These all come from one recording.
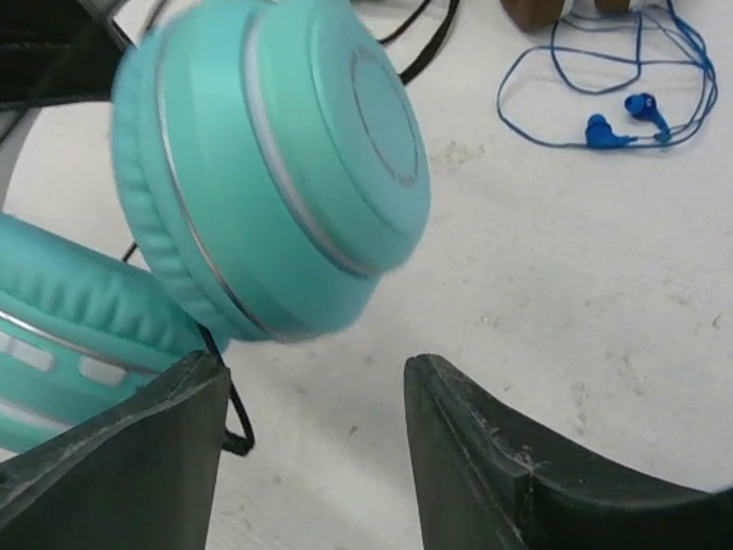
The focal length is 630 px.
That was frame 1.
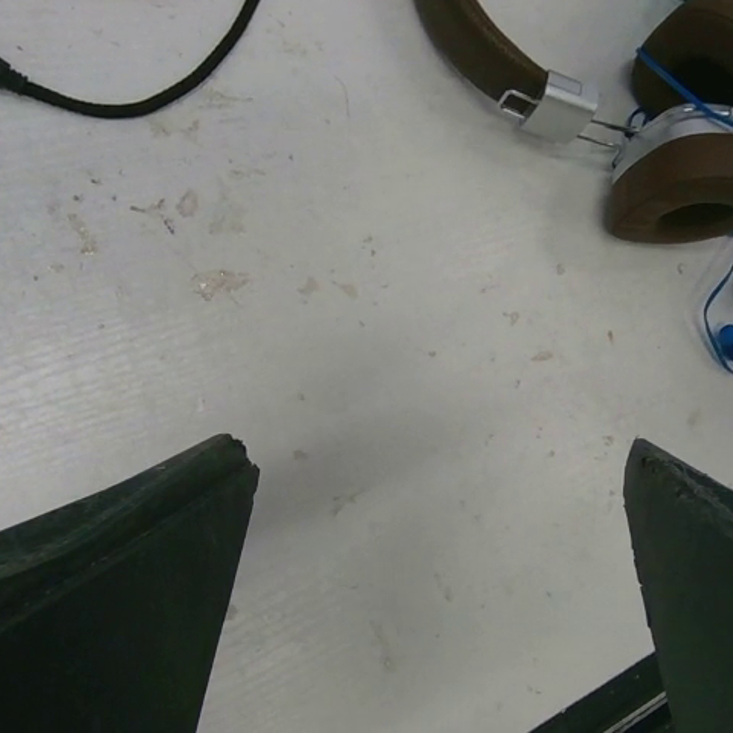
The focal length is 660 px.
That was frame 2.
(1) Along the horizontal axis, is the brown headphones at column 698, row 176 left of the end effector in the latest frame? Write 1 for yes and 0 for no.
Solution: 0
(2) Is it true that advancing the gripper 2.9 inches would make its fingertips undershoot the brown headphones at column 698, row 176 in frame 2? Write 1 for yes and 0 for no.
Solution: 1
